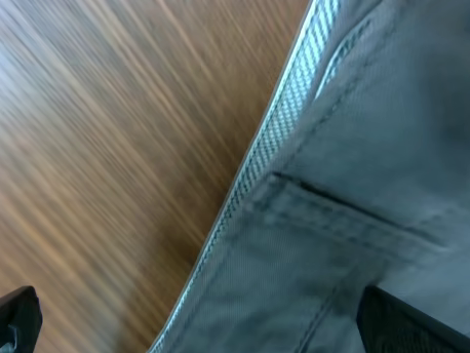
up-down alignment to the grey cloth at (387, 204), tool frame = 15 mm up
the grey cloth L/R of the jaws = Right
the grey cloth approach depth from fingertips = 31 mm
